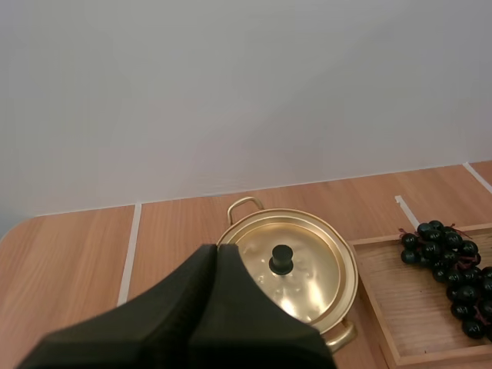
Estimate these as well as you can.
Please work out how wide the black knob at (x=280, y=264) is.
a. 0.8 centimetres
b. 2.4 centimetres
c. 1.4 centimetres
b

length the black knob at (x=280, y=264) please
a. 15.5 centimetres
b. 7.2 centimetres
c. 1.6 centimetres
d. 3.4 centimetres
d

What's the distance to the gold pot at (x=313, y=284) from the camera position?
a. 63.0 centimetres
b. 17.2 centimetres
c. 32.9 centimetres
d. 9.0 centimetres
c

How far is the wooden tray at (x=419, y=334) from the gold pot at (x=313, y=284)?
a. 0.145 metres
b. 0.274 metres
a

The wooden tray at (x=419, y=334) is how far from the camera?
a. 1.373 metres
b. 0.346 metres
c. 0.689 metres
b

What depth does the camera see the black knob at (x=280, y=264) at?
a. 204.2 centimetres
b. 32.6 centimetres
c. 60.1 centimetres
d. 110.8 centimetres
b

